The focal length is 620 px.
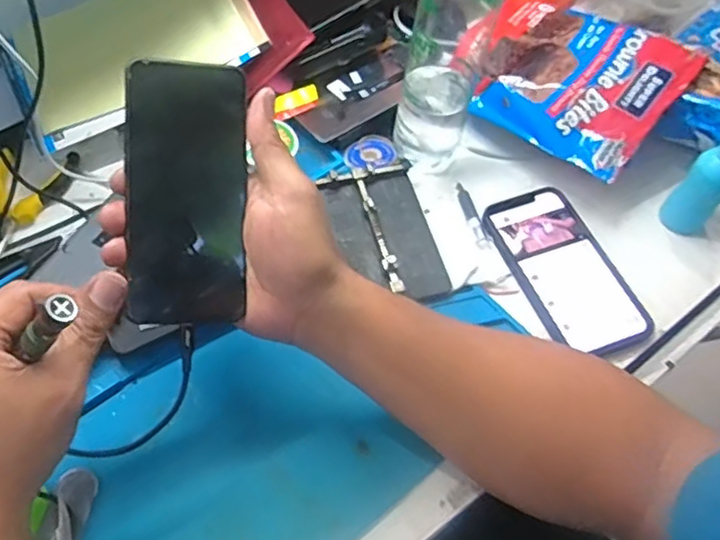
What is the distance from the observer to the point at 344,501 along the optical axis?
1.393ft

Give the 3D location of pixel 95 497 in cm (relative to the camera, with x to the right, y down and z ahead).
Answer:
(-17.8, 15.2, 40.2)

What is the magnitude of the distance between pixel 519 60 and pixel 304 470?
1.329 ft

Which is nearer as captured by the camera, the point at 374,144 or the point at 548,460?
the point at 548,460

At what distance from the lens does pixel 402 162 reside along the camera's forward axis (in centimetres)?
56.9

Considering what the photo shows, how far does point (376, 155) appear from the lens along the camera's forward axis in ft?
1.850

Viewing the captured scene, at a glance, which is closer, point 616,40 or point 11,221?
point 11,221

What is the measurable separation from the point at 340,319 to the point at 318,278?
0.095 ft

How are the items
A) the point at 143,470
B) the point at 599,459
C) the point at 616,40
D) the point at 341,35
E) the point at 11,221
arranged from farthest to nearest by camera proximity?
the point at 341,35 > the point at 616,40 > the point at 11,221 > the point at 143,470 > the point at 599,459

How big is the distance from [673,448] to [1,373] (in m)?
0.372

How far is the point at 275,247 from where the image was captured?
354mm

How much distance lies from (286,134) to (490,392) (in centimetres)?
28.4

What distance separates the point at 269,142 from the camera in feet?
1.189

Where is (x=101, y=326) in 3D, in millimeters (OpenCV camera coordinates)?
(-139, 30, 322)

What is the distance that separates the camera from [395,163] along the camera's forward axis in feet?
1.820

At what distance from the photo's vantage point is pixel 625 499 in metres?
0.375

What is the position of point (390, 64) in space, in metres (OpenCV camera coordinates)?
(0.029, -0.208, 0.635)

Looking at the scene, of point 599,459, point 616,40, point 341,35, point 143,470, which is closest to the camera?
point 599,459

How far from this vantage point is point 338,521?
0.418m

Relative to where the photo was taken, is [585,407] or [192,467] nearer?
[585,407]

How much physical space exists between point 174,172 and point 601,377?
0.288m

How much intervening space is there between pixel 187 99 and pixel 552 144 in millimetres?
330

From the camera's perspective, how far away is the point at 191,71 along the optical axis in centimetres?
36.7
